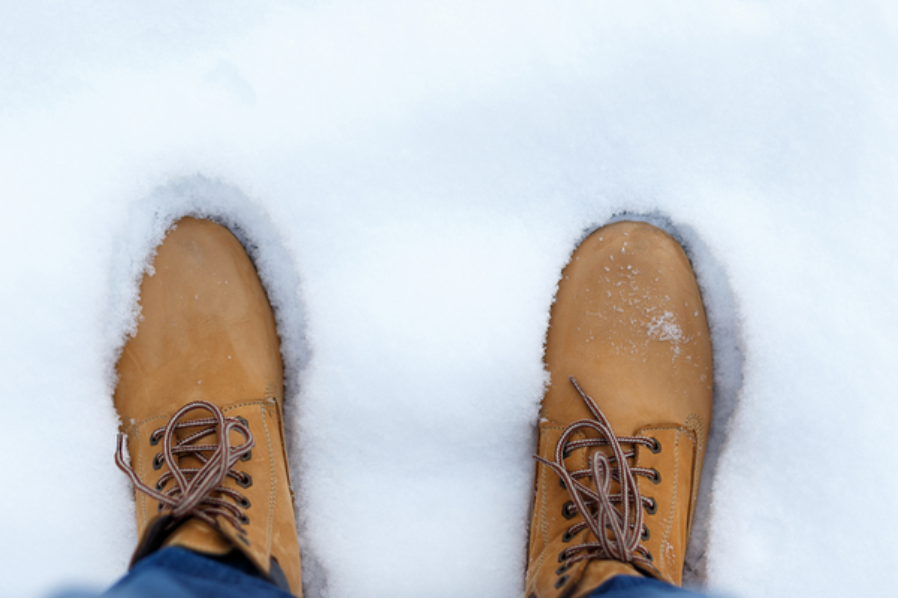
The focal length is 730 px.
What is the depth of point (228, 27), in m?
0.475
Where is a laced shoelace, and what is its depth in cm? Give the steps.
Position in the image: (600, 500)
Edges: (572, 377), (615, 559)
Apparent size = sqrt((615 - 572)^2 + (559 - 377)^2) = 187 px
Actual size: about 11.5 cm
Depth = focal length * actual size / apparent size = 730 * 11.5 / 187 = 44.9 cm
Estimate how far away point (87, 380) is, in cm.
47.7
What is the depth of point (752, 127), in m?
0.475
